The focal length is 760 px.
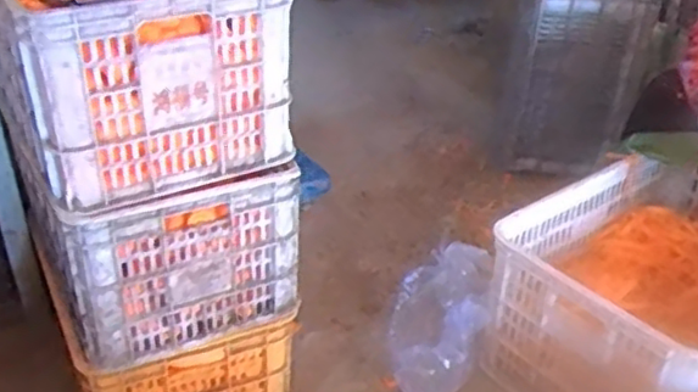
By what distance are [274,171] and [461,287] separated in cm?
67.7

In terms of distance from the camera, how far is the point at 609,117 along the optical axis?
6.475 ft

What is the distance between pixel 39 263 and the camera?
56.43 inches

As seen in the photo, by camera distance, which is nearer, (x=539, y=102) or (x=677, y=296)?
(x=677, y=296)

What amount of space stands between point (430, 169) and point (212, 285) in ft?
3.357

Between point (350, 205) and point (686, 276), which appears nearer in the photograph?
point (686, 276)

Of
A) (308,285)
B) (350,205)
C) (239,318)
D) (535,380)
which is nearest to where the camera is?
(239,318)

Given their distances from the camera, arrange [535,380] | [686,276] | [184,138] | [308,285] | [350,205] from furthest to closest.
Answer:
[350,205] > [308,285] > [686,276] > [535,380] > [184,138]

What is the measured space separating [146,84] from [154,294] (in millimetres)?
312

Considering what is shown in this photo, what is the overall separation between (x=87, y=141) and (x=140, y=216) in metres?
0.123

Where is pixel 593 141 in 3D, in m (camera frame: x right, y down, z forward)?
(0.634, -0.141, 2.004)

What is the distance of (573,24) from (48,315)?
1.364 m

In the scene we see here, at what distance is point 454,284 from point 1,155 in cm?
94.4

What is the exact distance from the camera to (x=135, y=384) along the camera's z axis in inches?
45.73

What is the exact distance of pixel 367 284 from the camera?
172.2 centimetres

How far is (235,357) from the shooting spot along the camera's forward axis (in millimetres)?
1224

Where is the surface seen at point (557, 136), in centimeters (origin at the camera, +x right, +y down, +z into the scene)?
(54.2, -15.4, 201.1)

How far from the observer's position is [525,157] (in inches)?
80.10

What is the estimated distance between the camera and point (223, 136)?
1.050 metres

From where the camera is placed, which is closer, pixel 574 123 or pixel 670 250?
pixel 670 250

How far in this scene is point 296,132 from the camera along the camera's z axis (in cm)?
198.6

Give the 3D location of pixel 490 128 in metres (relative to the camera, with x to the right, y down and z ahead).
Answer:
(0.424, -0.203, 2.311)

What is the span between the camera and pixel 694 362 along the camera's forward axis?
1.113 metres
